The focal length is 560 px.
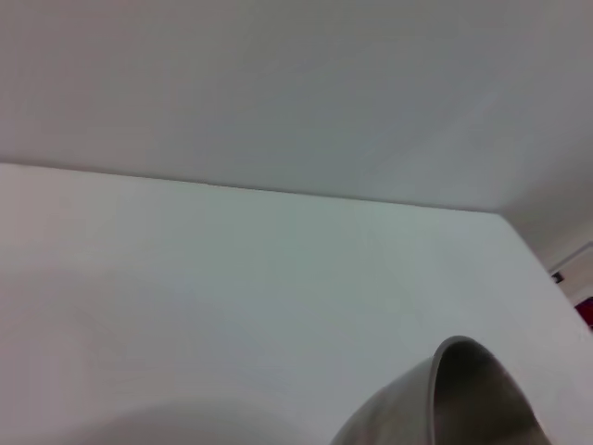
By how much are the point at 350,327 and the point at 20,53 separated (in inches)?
12.89

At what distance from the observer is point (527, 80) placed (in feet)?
1.953

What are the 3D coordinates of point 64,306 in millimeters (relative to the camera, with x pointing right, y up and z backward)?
(-139, -50, -352)

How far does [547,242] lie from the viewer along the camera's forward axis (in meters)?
1.097

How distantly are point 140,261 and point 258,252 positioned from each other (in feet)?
0.375

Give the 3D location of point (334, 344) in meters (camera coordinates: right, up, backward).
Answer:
(0.037, -0.100, -0.470)

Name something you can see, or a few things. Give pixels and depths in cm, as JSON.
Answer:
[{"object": "white tabletop", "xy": [232, 277], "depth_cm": 45.2}]

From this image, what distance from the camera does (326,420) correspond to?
1.351ft

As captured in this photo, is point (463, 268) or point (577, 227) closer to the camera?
point (463, 268)

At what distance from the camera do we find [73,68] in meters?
0.358

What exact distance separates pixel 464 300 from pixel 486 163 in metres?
0.182

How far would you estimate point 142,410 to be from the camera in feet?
1.104

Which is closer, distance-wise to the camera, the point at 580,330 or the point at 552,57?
the point at 552,57

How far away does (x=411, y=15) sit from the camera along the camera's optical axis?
0.446 meters

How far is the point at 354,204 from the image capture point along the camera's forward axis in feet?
2.123

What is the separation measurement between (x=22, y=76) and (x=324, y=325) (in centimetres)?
29.2

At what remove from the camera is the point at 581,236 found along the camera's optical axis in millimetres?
1163

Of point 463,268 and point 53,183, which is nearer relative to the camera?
point 53,183
